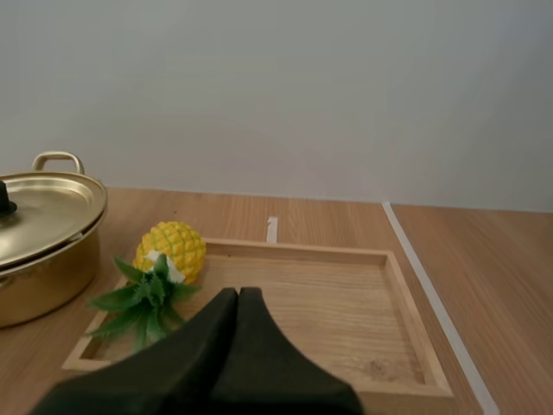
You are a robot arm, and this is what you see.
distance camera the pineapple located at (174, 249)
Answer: 27.8 cm.
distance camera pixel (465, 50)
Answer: 39.3 cm.
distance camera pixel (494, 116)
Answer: 43.0 cm.
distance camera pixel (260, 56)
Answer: 40.3 cm.
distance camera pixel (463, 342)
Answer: 28.4 cm.
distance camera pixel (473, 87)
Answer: 41.3 cm.
